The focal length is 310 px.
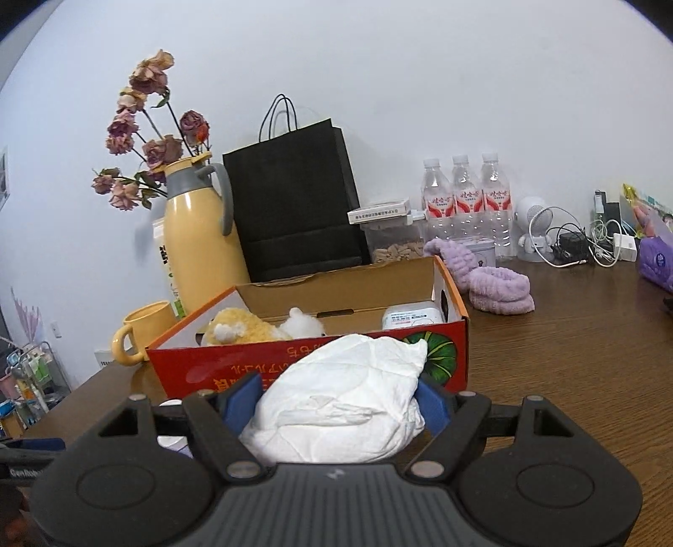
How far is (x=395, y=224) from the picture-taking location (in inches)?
19.96

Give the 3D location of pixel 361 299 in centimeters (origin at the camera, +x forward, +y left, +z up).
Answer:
(46.3, -3.6, 0.6)

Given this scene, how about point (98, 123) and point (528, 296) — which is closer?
point (528, 296)

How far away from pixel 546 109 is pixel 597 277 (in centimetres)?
38.3

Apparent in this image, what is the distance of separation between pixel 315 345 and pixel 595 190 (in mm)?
722

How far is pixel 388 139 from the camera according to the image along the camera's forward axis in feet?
1.905

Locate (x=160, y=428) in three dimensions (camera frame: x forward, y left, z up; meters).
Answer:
(0.080, 0.054, -0.038)

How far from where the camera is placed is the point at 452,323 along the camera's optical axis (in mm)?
220

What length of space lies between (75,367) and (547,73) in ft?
7.033

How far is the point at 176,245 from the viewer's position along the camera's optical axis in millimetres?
473

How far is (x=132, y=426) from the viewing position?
0.240 ft

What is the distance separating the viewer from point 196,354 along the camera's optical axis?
0.906ft

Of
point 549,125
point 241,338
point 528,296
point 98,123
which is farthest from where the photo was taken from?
point 98,123

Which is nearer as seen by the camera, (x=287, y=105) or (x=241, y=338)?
(x=241, y=338)

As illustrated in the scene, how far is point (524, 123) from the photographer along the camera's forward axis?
495 mm

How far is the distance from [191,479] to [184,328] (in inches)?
13.96

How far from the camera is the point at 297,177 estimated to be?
547mm

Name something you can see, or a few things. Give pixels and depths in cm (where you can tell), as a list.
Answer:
- yellow plush toy [240, 330]: 28.7 cm
- red cardboard box [236, 366]: 27.2 cm
- white pack [410, 318]
- black paper bag [295, 202]: 56.5 cm
- crumpled white tissue wad [341, 404]: 11.0 cm
